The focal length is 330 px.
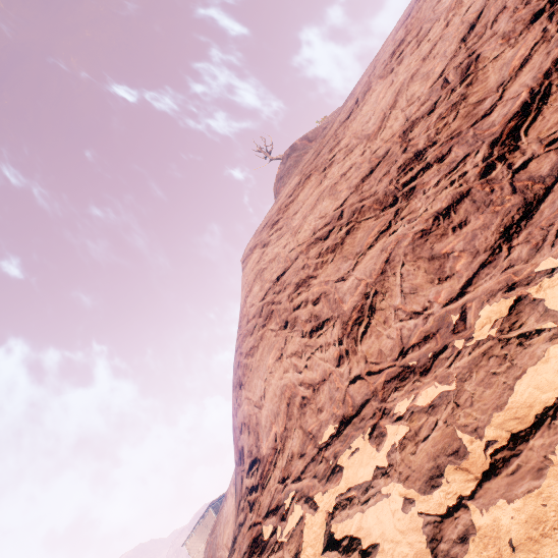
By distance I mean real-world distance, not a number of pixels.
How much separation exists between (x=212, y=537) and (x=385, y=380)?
79.6 feet

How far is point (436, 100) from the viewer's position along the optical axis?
19.2 feet

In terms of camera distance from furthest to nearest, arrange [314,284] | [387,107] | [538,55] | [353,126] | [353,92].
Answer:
1. [353,92]
2. [353,126]
3. [387,107]
4. [314,284]
5. [538,55]

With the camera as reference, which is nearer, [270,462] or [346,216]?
[270,462]

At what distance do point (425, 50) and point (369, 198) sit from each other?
401cm

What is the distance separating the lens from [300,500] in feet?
12.3

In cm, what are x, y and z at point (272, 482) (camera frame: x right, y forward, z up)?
(-8, 506, -312)

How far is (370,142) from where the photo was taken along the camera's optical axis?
7.70 meters

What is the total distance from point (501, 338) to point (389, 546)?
5.13 feet

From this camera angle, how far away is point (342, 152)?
8986 millimetres

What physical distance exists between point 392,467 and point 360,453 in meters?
0.67

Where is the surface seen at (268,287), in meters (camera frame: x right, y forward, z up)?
(-0.25, 8.46, -0.21)

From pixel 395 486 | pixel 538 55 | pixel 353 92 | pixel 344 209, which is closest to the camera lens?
pixel 395 486

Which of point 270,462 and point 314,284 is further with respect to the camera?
point 314,284

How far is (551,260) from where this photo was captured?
2336mm

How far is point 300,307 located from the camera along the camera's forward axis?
631 cm

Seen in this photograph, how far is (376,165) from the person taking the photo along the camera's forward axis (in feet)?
22.2

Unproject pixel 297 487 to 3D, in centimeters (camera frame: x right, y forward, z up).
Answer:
(25, 403, -255)

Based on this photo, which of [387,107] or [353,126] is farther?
[353,126]

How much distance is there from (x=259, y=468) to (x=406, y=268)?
4331mm

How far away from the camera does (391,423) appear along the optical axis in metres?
2.94

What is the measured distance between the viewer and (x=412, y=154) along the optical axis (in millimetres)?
5633

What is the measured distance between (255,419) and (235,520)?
2270 millimetres
